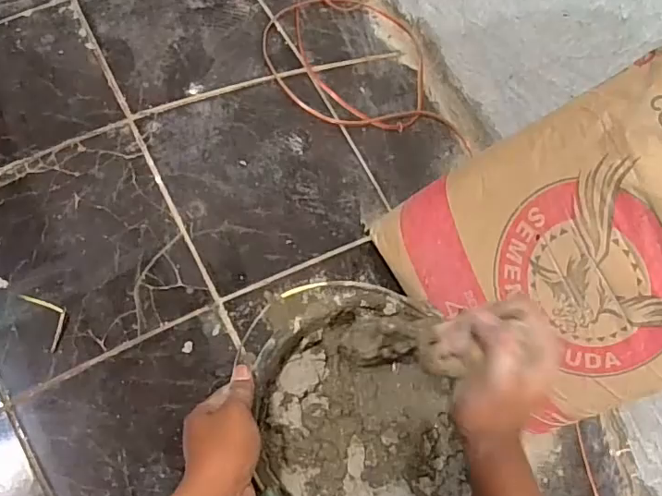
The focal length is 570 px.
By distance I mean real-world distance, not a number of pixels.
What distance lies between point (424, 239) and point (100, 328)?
432 millimetres

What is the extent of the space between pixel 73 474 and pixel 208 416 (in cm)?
30.3

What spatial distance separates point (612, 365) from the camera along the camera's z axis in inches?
23.31

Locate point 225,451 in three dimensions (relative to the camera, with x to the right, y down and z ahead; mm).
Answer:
(-80, 153, 406)

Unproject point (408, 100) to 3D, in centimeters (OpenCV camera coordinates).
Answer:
(13.8, -26.8, 99.2)

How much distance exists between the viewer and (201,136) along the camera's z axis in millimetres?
828

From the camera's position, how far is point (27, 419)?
24.01 inches

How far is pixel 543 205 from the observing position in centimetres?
60.1

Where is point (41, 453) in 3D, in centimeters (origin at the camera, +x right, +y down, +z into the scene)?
(-35.8, 24.0, 60.4)

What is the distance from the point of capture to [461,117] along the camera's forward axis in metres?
0.993

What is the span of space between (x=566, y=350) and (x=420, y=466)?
8.51 inches

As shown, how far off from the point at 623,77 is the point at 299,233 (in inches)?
19.23

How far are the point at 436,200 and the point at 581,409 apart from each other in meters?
0.328

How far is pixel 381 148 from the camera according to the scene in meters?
0.925

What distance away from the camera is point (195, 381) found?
697 mm

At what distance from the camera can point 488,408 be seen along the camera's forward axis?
0.381 m

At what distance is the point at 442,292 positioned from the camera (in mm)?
720
